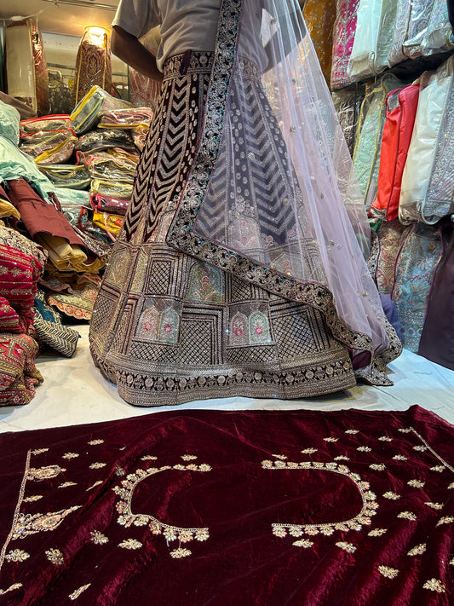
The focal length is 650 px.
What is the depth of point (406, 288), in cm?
267.3
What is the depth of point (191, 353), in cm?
198.3
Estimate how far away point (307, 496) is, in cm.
144.3
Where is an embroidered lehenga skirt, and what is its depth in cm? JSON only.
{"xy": [192, 298], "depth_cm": 200.2}
